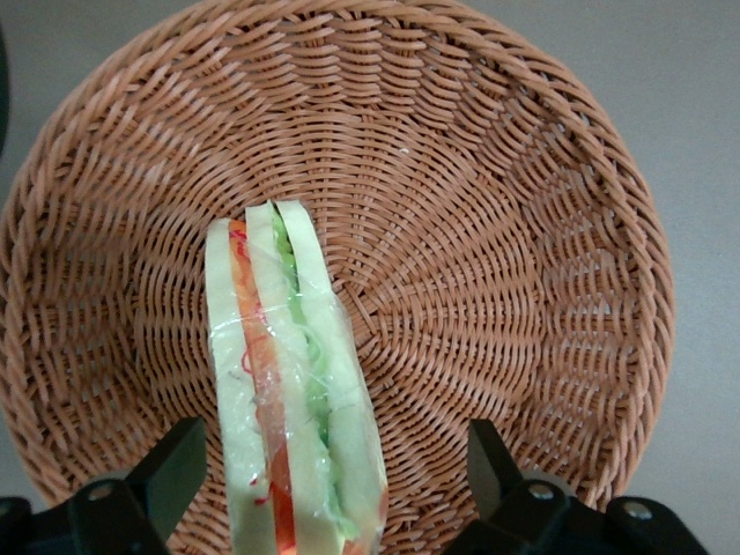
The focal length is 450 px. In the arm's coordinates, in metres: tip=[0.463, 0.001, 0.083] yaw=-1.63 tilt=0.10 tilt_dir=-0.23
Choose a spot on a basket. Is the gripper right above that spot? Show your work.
Basket: pixel (496, 230)
Spot straight below the gripper: (339, 427)
Error right in the image ≈ 0.078 m
Error up in the image ≈ 0.074 m
Image right, in the arm's axes = (cos(yaw), sin(yaw)) = (cos(-1.63), sin(-1.63)) = (-0.059, -0.998)
Image up, in the arm's axes = (-sin(yaw), cos(yaw)) = (0.998, -0.059)
Move = error right · image right + error up · image up = 0.078 · (-0.059, -0.998) + 0.074 · (0.998, -0.059) = (0.069, -0.082) m
New position = tip + move = (0.463, 0.001) + (0.069, -0.082) = (0.532, -0.081) m
Length of the move = √(0.069² + (-0.082)²) = 0.107 m
Lined up (within 0.02 m)? 0.107 ≥ 0.02, so no
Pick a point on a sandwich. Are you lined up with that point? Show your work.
Sandwich: pixel (295, 393)
Spot straight below the gripper: (339, 427)
Error right in the image ≈ -0.013 m
Error up in the image ≈ 0.017 m
Image right, in the arm's axes = (cos(yaw), sin(yaw)) = (cos(-1.63), sin(-1.63)) = (-0.059, -0.998)
Image up, in the arm's axes = (-sin(yaw), cos(yaw)) = (0.998, -0.059)
Move = error right · image right + error up · image up = -0.013 · (-0.059, -0.998) + 0.017 · (0.998, -0.059) = (0.018, 0.012) m
New position = tip + move = (0.463, 0.001) + (0.018, 0.012) = (0.481, 0.013) m
Length of the move = √(0.018² + 0.012²) = 0.022 m
Lined up (within 0.02 m)? 0.022 ≥ 0.02, so no
